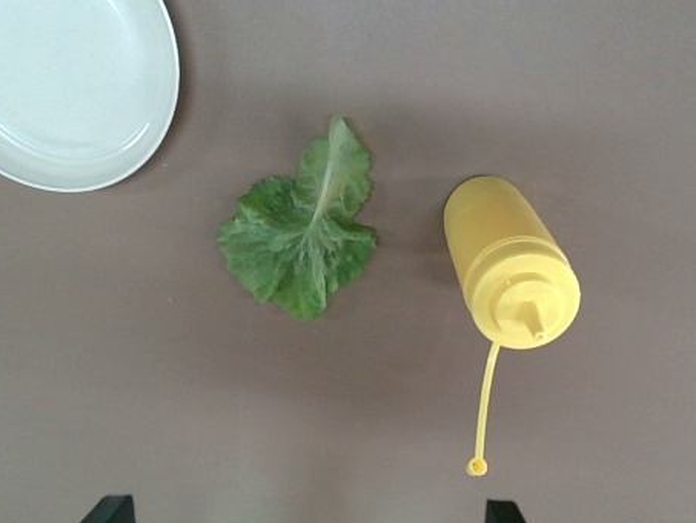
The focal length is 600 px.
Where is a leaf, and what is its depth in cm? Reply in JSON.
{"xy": [292, 242], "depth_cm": 48.2}
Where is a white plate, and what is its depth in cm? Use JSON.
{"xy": [36, 33], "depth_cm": 43.0}
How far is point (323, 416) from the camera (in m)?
0.580
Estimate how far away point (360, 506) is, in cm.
63.0
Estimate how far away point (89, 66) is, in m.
0.439
